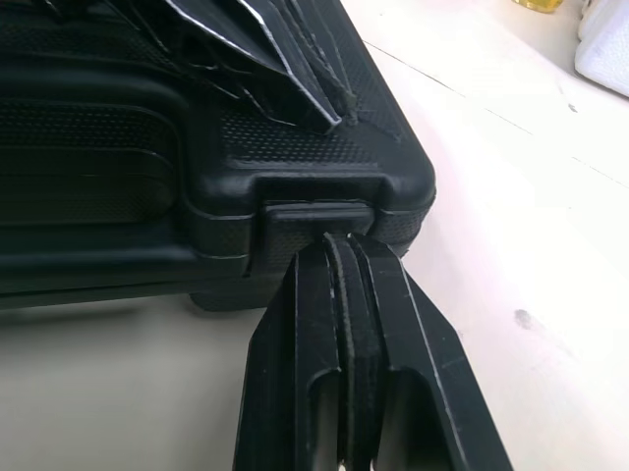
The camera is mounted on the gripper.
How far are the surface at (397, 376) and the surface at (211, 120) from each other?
69 millimetres
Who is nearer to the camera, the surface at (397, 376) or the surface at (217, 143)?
the surface at (397, 376)
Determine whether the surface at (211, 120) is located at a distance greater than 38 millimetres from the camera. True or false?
true
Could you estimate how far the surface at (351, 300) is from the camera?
64 millimetres
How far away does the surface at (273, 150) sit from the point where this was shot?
89 millimetres
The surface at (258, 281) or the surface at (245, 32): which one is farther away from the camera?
the surface at (258, 281)
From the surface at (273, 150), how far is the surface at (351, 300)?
42 millimetres
